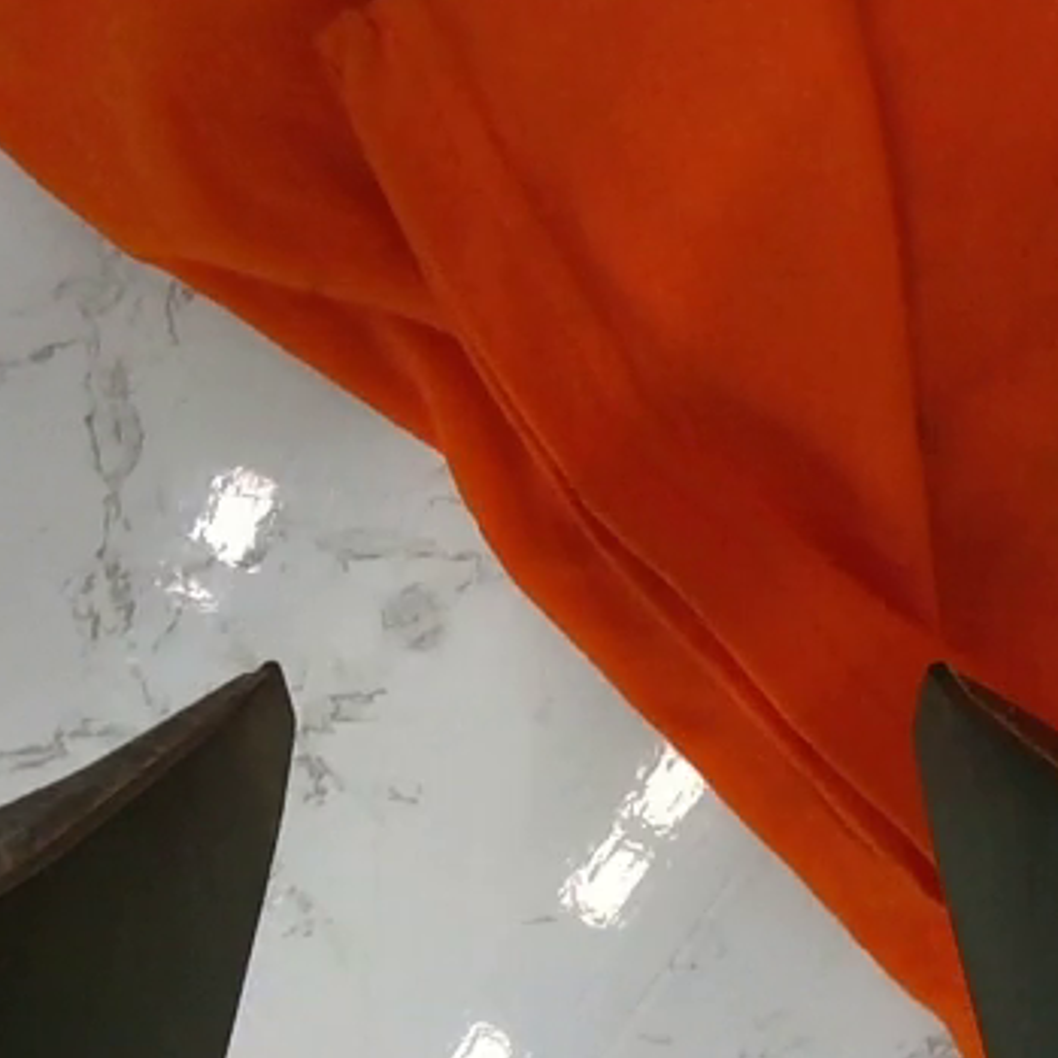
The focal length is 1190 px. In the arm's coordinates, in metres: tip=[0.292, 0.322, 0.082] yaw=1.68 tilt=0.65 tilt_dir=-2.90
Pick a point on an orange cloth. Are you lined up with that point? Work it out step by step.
Orange cloth: pixel (1004, 247)
Spot straight below the gripper: (632, 588)
Offset right in the picture ≈ 0.061 m
Offset up in the picture ≈ 0.057 m
Picture right, in the arm's axes = (cos(yaw), sin(yaw)) = (cos(1.68), sin(1.68)) = (-0.109, 0.994)
Picture up, in the arm's axes = (-sin(yaw), cos(yaw)) = (-0.994, -0.109)
Move = offset right * picture right + offset up * picture up = 0.061 * (-0.109, 0.994) + 0.057 * (-0.994, -0.109) = (-0.063, 0.054) m
New position = tip + move = (0.292, 0.322) + (-0.063, 0.054) = (0.229, 0.376) m
Distance to move = sqrt((-0.063)^2 + 0.054^2) = 0.083 m
Lined up (within 0.02 m)? 0.083 >= 0.02, so no
